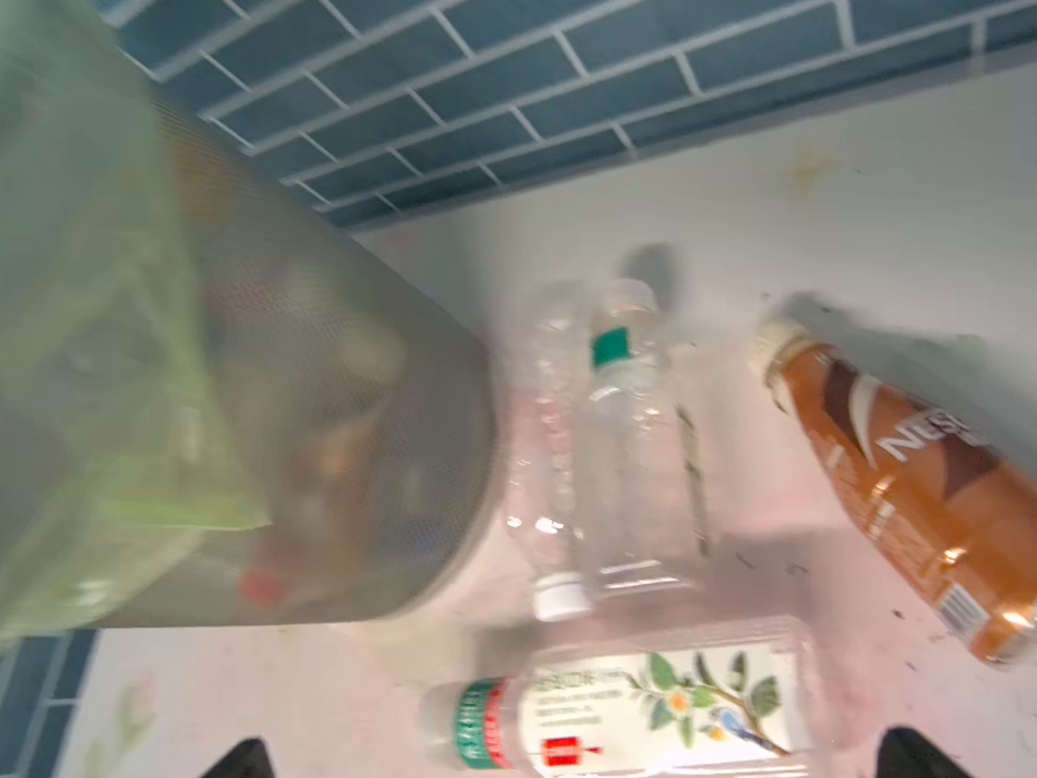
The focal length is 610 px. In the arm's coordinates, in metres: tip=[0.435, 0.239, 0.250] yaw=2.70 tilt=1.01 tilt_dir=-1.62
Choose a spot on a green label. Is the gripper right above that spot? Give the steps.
Green label: at (477, 709)
Where the gripper would land: (805, 735)
Error right in the picture: about -0.159 m
Error up in the picture: about 0.010 m
Picture right, in the arm's axes = (cos(yaw), sin(yaw)) = (cos(2.70), sin(2.70)) = (-0.904, 0.427)
Picture up, in the arm's axes = (-sin(yaw), cos(yaw)) = (-0.427, -0.904)
Move = error right * picture right + error up * picture up = -0.159 * (-0.904, 0.427) + 0.010 * (-0.427, -0.904) = (0.139, -0.077) m
Target = tip + move = (0.435, 0.239) + (0.139, -0.077) = (0.574, 0.162) m
Distance to move = sqrt(0.139^2 + (-0.077)^2) = 0.159 m
Lined up (within 0.02 m)? 0.159 >= 0.02, so no
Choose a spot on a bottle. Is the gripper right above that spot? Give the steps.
Bottle: at (1000, 558)
Where the gripper would land: (805, 735)
Error right in the picture: about 0.074 m
Error up in the picture: about 0.052 m
Picture right, in the arm's axes = (cos(yaw), sin(yaw)) = (cos(2.70), sin(2.70)) = (-0.904, 0.427)
Picture up, in the arm's axes = (-sin(yaw), cos(yaw)) = (-0.427, -0.904)
Move = error right * picture right + error up * picture up = 0.074 * (-0.904, 0.427) + 0.052 * (-0.427, -0.904) = (-0.089, -0.015) m
Target = tip + move = (0.435, 0.239) + (-0.089, -0.015) = (0.346, 0.224) m
Distance to move = sqrt((-0.089)^2 + (-0.015)^2) = 0.090 m
Lined up (within 0.02 m)? 0.090 >= 0.02, so no
